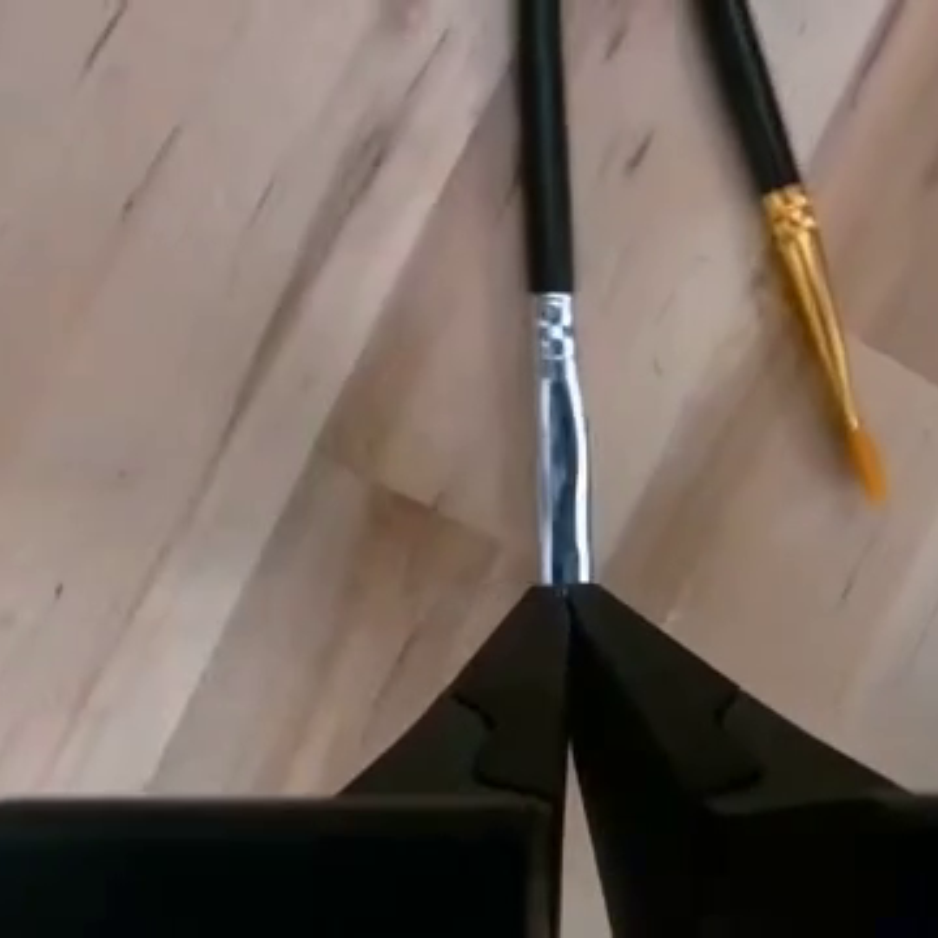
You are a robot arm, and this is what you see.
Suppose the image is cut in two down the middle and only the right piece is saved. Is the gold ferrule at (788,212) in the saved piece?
yes
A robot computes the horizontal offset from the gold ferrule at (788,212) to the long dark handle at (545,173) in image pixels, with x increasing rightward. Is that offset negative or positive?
negative
